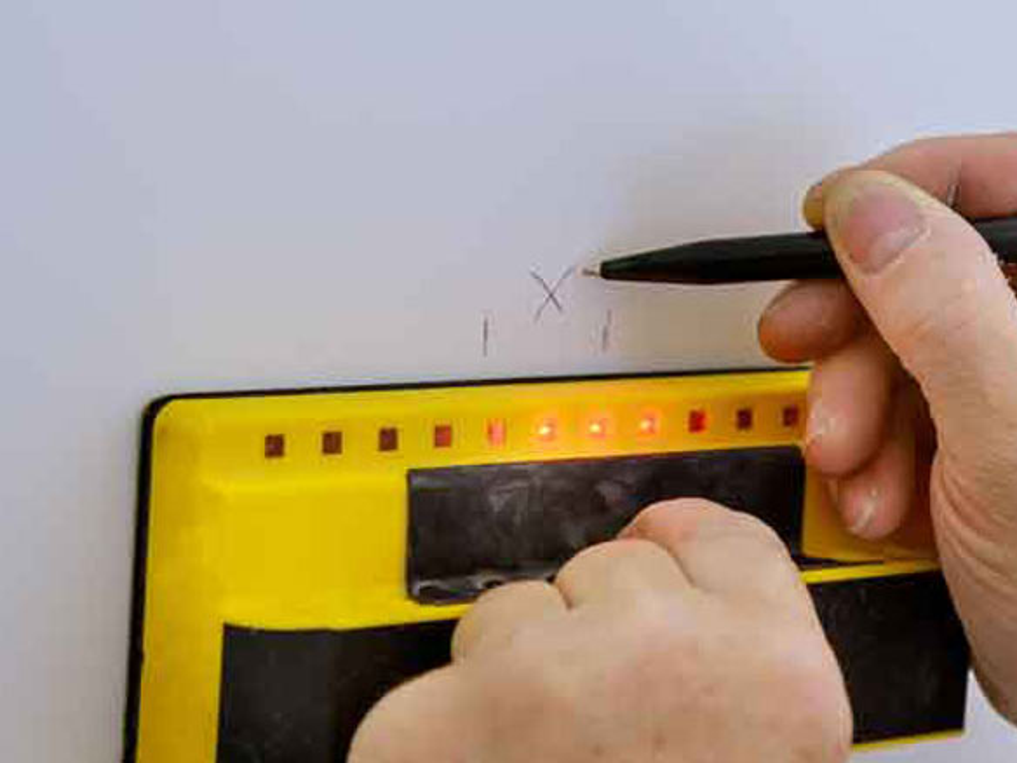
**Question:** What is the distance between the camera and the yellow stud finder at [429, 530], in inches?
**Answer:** Approximately 23.5 inches.

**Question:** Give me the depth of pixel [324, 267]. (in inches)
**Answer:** Approximately 23.0 inches.

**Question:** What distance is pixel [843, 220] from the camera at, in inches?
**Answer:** Approximately 23.7 inches.

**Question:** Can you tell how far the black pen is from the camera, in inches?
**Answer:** Approximately 24.8 inches.

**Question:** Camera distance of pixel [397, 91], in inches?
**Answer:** Approximately 23.1 inches.

